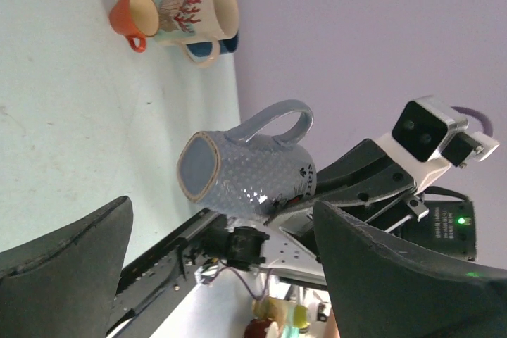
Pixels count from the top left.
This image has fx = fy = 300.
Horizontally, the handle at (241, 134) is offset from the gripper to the right.
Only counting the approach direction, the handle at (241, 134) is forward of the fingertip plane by 6.1 centimeters.
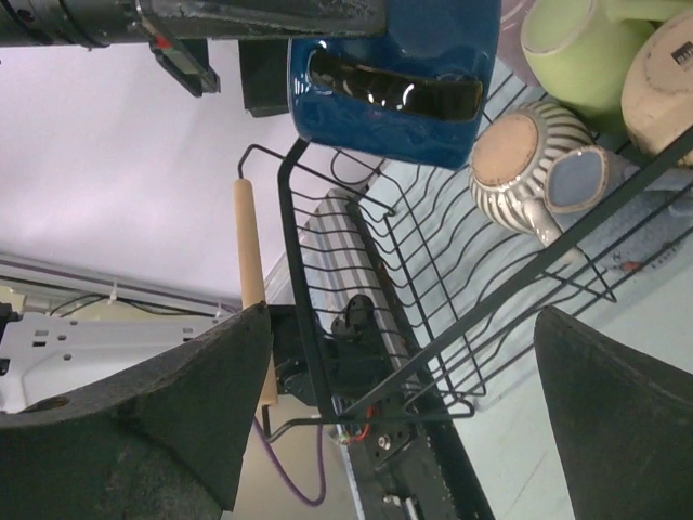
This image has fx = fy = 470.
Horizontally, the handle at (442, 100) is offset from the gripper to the right.
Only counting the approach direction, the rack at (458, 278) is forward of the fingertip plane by 21.0 centimeters.
